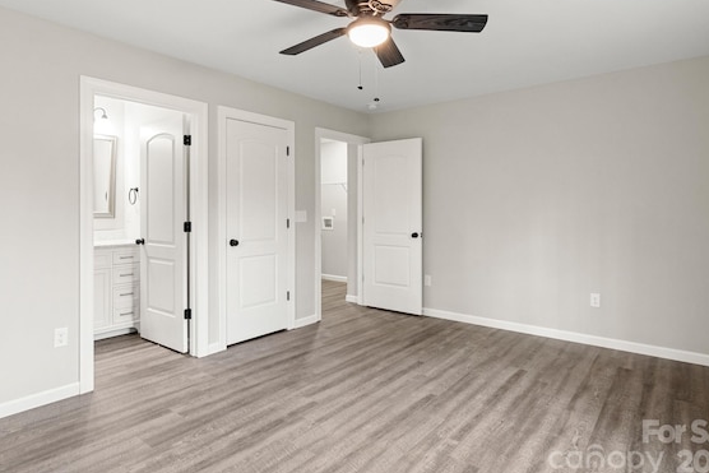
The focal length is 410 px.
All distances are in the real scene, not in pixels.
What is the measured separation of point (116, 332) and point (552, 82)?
16.2ft

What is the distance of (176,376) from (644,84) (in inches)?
178

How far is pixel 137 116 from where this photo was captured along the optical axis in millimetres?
4153

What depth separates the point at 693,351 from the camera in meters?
3.36

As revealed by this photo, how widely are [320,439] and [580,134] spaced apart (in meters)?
3.45

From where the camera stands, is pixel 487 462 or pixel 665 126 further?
pixel 665 126

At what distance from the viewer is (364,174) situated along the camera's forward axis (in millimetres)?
5274

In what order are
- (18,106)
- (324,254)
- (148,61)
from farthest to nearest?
(324,254)
(148,61)
(18,106)

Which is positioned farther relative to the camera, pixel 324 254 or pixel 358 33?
pixel 324 254

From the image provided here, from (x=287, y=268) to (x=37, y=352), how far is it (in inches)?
84.1

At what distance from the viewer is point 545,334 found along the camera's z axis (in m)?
4.10

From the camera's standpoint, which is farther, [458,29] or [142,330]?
[142,330]

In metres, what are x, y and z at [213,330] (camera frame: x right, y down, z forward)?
(-1.24, 0.83, 3.73)

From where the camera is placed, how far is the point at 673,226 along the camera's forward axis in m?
3.39

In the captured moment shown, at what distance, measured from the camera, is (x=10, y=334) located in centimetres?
263

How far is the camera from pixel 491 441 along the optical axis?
226 centimetres

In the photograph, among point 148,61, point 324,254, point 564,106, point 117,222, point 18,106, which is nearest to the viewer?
point 18,106

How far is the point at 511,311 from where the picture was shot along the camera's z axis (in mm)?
4317

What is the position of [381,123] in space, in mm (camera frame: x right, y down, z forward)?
(357, -1466, 5284)

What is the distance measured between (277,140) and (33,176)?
80.2 inches

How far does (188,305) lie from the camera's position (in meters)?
3.66

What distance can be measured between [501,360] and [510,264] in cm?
119

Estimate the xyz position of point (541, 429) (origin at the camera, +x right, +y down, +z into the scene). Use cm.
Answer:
(107, 110, 238)
